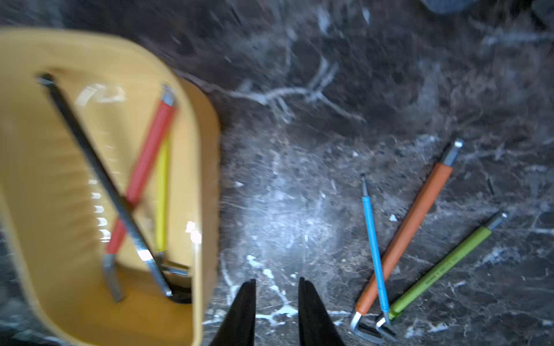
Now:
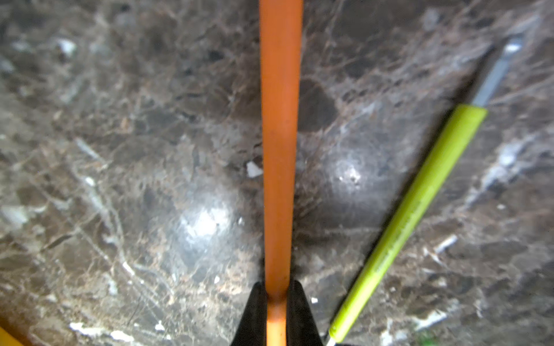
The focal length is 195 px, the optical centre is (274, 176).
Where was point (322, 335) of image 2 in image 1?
[377, 315]
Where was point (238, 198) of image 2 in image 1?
[379, 226]
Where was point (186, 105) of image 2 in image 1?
[382, 187]
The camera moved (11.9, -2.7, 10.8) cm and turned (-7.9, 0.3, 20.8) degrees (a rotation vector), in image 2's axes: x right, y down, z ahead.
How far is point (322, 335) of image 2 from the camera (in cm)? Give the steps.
Same point in image 1: (377, 315)
Lens distortion: small, but non-square pixels can throw off triangulation
Estimated depth: about 11.6 cm
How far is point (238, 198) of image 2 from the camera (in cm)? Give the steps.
Same point in image 1: (379, 226)
Lens distortion: small
Corrected for the turn = (379, 226) rotated by (7.9, -0.3, -20.8) degrees = (382, 159)
Shift in x = 382 - 238 = 144 px
Pixels from centre = 382 - 274 = 108 px
Depth = (focal length * move right - pixels from centre * move ahead) / shift = (195 * 11.9 - 108 * 10.8) / 144 = (2320.5 - 1166.4) / 144 = 1154.1 / 144 = 8.0 cm
